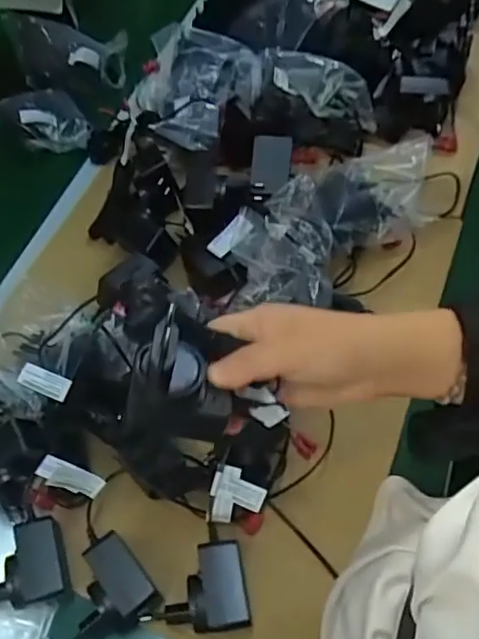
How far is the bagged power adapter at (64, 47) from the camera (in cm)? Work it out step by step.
Endpoints: (10, 40), (127, 46)
Actual size: about 15.3 cm
Size in pixels = sqrt((127 - 10)^2 + (46 - 40)^2) = 117 px
Focal length: about 600 px
Depth = focal length * actual size / size in pixels = 600 * 15.3 / 117 = 78.5 cm
